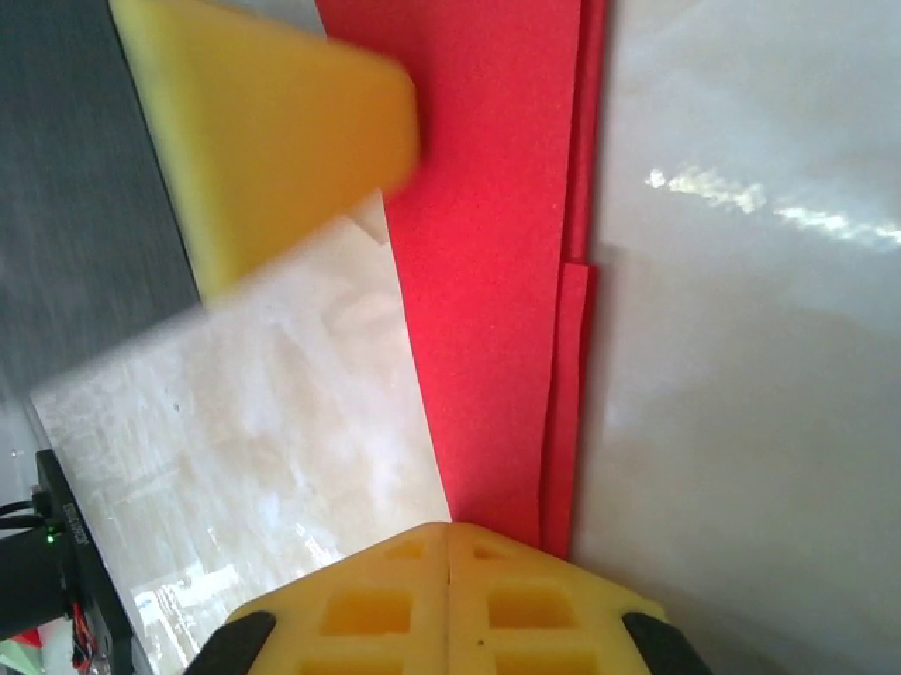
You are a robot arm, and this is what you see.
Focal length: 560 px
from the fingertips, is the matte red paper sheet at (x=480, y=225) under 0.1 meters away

yes

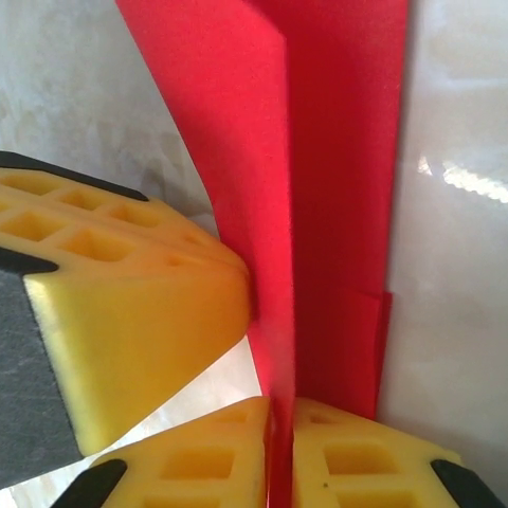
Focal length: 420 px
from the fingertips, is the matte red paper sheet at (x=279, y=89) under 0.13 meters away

yes

